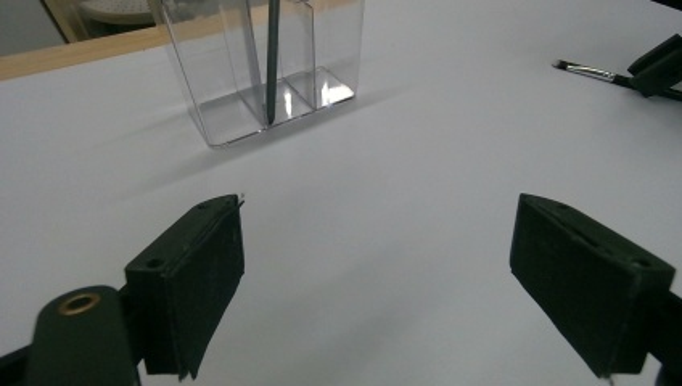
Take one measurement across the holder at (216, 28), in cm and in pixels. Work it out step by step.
True size ≈ 13.0 cm
Edge pixels: (177, 73), (357, 73)
Apparent size = 357 - 177 = 180 px
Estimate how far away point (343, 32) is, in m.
0.241
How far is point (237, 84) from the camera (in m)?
0.223
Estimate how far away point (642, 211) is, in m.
0.222
